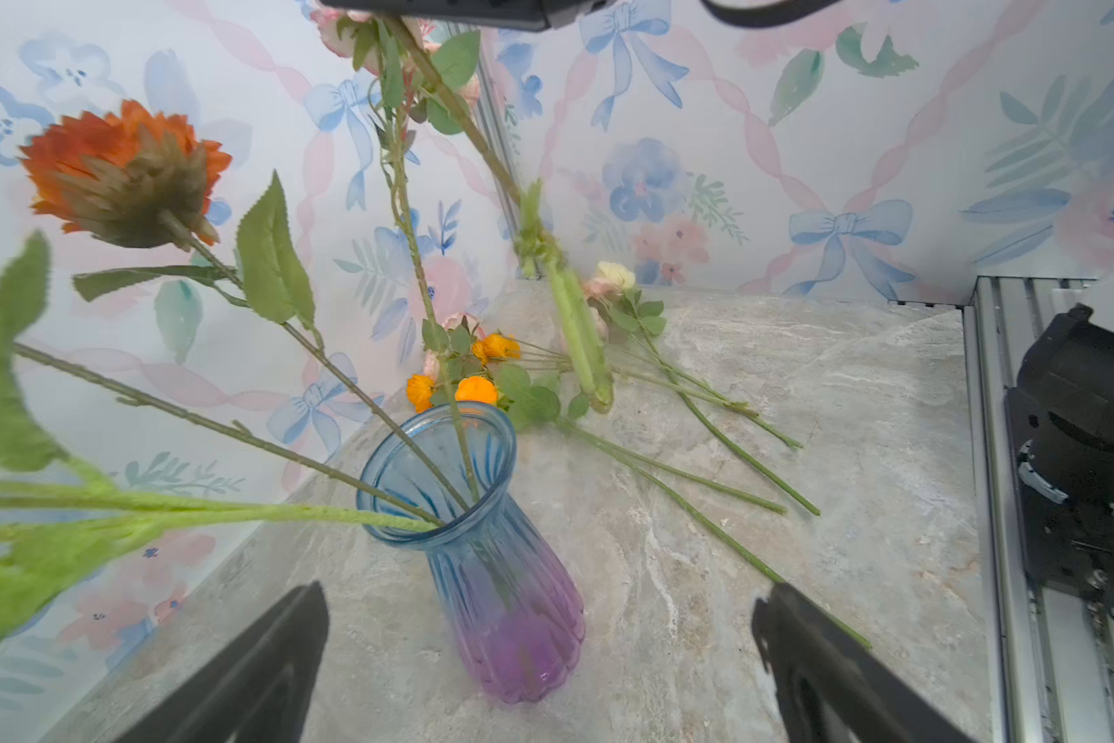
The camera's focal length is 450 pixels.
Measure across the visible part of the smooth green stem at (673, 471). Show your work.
Real size ≈ 25.9 cm
Opposite edges: (559, 425), (781, 514)
Apparent size = √((781 - 559)² + (514 - 425)²) = 239 px
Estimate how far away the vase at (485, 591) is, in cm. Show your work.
Real size ≈ 22.5 cm
Opposite edges: (415, 416), (529, 701)
Apparent size = √((529 - 415)² + (701 - 416)²) = 307 px
Depth = focal length × real size / apparent size = 450 × 22.5 / 307 = 33.0 cm
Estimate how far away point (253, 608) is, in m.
0.50
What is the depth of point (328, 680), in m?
0.42
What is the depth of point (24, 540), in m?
0.13
